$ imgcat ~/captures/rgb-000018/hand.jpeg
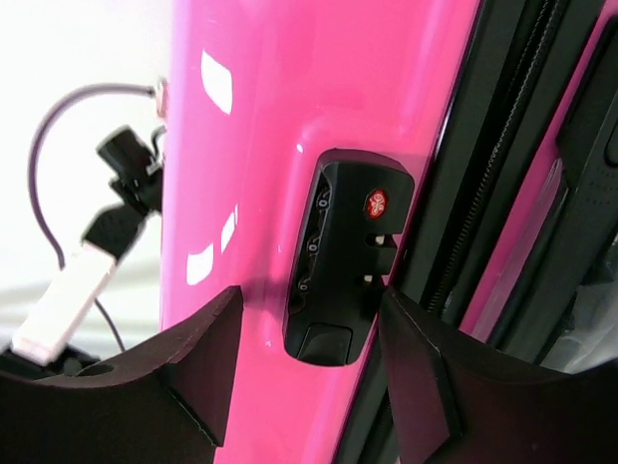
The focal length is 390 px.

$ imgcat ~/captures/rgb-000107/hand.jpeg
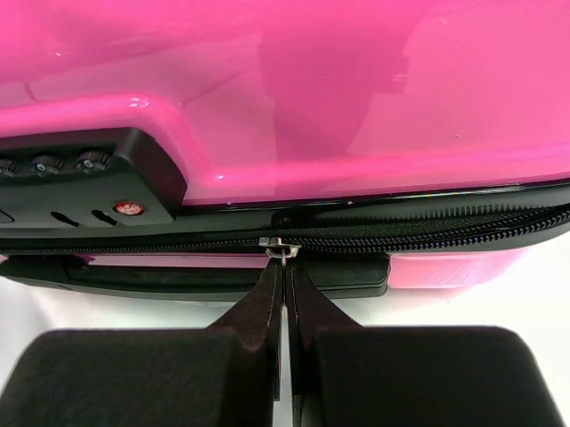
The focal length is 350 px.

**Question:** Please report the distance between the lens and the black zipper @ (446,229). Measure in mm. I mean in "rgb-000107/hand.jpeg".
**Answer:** 123

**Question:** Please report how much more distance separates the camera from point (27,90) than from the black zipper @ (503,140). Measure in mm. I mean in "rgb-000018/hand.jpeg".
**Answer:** 488

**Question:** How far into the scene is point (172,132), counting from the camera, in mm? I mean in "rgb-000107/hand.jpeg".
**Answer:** 99

